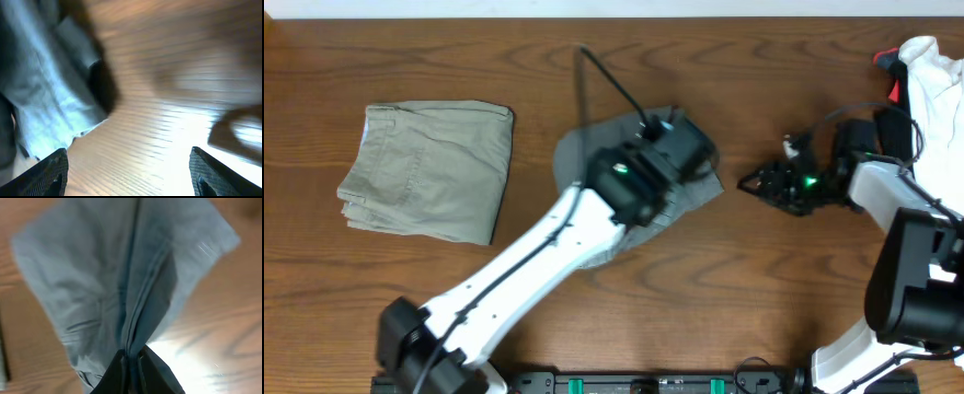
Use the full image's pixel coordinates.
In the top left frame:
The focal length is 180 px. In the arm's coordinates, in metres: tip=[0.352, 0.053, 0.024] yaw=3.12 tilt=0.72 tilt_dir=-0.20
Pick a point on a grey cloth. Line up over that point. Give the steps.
Grey cloth: pixel (36, 81)
Going straight down, the gripper lands at: (163, 135)
Gap right in the picture ≈ -0.115 m
Gap up in the picture ≈ 0.026 m
Picture right, in the arm's axes = (cos(yaw), sin(yaw)) = (cos(3.12), sin(3.12)) = (-1.000, 0.022)
Picture up, in the arm's axes = (-sin(yaw), cos(yaw)) = (-0.022, -1.000)
Move = gap right * picture right + gap up * picture up = -0.115 * (-1.000, 0.022) + 0.026 * (-0.022, -1.000) = (0.114, -0.029) m
Goal = tip + move = (0.352, 0.053) + (0.114, -0.029) = (0.466, 0.024) m
Length of the move = sqrt(0.114^2 + (-0.029)^2) = 0.118 m
Lined up already (within 0.02 m)? 0.118 >= 0.02, so no
